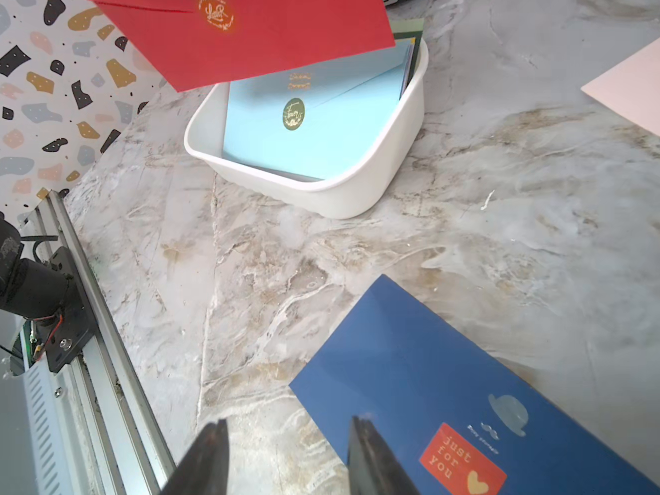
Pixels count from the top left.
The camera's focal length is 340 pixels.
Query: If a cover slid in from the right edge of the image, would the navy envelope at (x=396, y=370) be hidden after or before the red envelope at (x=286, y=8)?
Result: before
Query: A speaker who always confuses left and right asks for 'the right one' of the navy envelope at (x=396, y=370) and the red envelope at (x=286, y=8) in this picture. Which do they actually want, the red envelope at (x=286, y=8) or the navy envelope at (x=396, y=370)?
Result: the red envelope
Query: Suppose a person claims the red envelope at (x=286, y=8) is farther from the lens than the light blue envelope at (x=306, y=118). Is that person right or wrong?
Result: wrong
